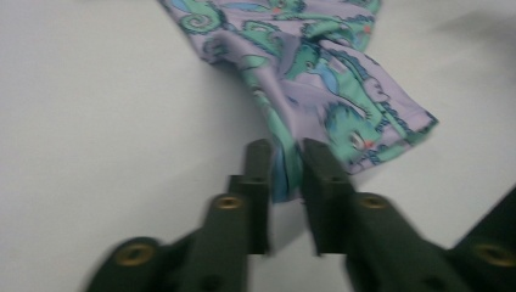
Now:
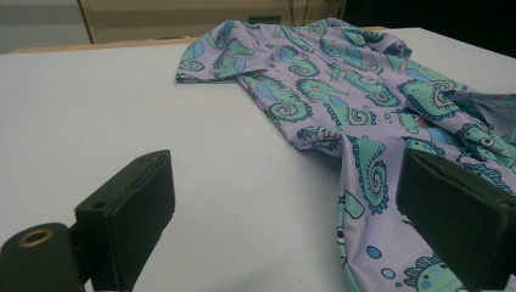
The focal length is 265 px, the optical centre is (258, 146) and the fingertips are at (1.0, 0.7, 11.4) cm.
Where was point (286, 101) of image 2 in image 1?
[199, 12]
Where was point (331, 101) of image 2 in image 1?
[246, 7]
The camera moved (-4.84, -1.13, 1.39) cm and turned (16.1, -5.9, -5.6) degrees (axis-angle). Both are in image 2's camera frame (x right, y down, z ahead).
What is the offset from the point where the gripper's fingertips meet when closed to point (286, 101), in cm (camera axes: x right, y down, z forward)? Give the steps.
Same point in image 1: (199, 12)
Lens distortion: small
Corrected for the turn = (199, 12) rotated by (-16.1, 5.9, 5.6) degrees = (240, 94)
Parallax in x = 240 − 286 = -46 px
Pixels from centre = 240 − 258 = -18 px
Depth = (focal length × move right − pixels from centre × move ahead) / parallax = (265 × (-4.84) − (-18) × 1.39) / (-46) = (-1282.6 − (-25.02)) / (-46) = -1257.58 / (-46) = 27.3 cm
Right of the camera = (x − centre x) × depth / focal length = (286 − 258) × 27.3 / 265 = 2.9 cm
Down from the camera = (y − centre y) × depth / focal length = (101 − 146) × 27.3 / 265 = -4.6 cm
Offset = (right, down, depth) − fingertips = (2.9, -4.6, 27.3) − (1.0, 0.7, 11.4) = (1.9, -5.3, 15.9) cm
Would the fingertips close on that exact spot? no
